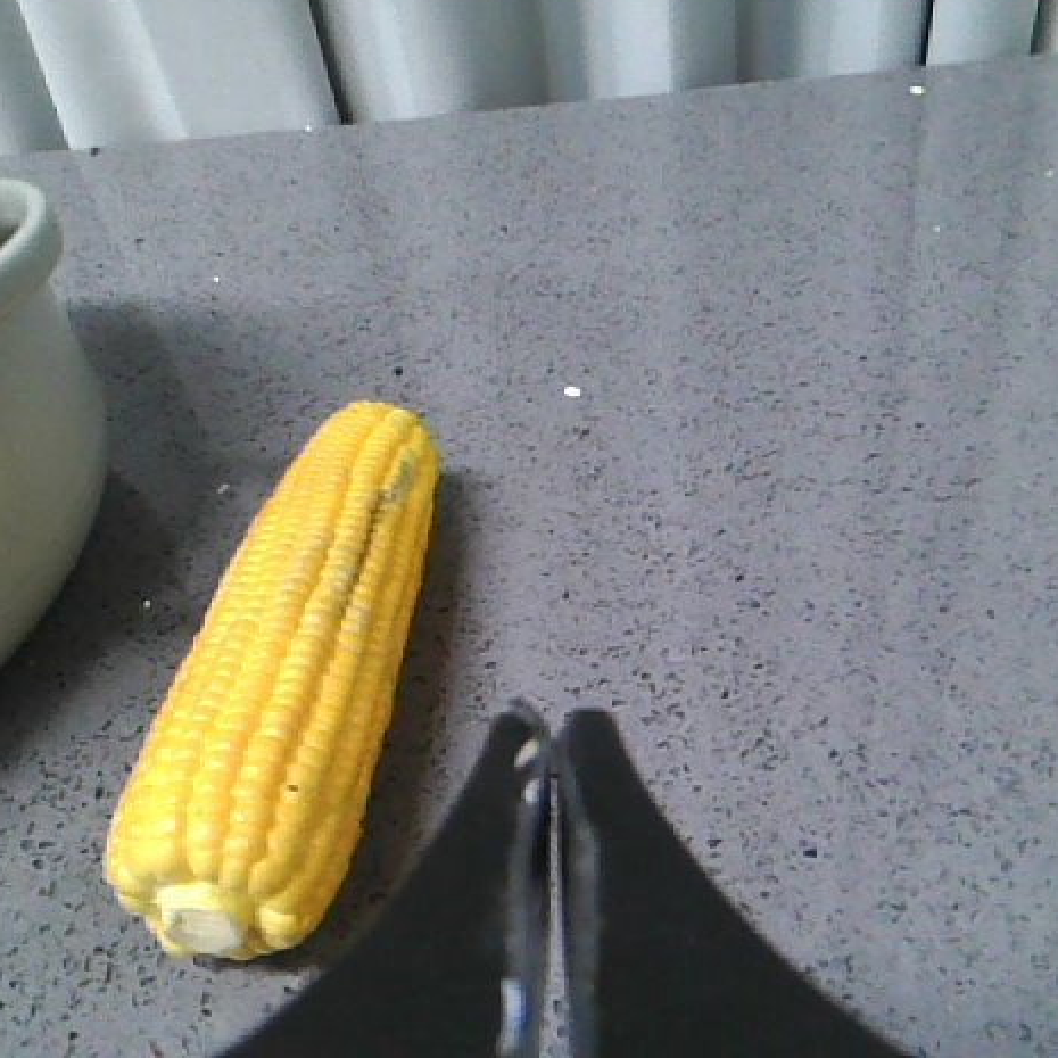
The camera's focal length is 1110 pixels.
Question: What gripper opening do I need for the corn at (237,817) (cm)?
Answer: I'd put it at 4.5 cm.

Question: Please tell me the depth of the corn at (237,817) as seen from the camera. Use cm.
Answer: Roughly 21.2 cm.

